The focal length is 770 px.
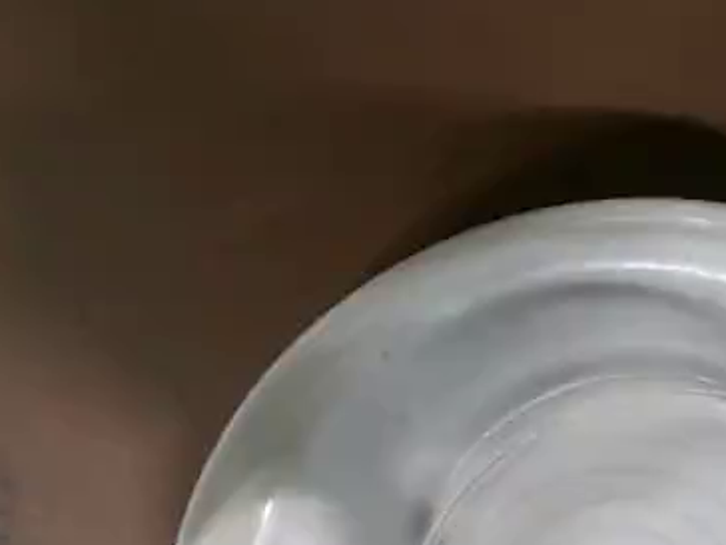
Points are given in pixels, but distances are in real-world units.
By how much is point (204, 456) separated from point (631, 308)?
0.312 feet

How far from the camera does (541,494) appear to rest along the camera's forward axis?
0.522ft

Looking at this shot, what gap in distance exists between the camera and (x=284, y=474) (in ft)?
0.52

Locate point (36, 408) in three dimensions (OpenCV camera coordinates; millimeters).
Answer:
(-69, 29, 172)

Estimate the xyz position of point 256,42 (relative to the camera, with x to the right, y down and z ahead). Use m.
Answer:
(-0.021, -0.045, 0.162)

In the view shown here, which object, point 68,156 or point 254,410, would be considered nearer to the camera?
point 254,410

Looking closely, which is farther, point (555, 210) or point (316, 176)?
point (316, 176)

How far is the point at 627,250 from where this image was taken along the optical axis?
14.2 cm

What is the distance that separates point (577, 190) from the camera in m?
0.16

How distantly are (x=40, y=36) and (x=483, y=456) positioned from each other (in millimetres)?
123

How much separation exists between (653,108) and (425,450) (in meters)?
0.08

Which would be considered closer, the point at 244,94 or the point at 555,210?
the point at 555,210

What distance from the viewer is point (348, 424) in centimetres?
15.7

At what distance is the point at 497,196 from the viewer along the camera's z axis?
158mm

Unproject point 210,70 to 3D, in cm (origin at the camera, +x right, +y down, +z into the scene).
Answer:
(-3.0, -4.0, 16.3)

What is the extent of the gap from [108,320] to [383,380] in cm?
6.0

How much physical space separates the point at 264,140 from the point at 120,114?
0.096 ft

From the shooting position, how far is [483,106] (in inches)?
6.18

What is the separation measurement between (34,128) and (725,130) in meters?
0.14

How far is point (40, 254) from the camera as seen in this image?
17.0cm

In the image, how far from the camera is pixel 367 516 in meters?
0.16
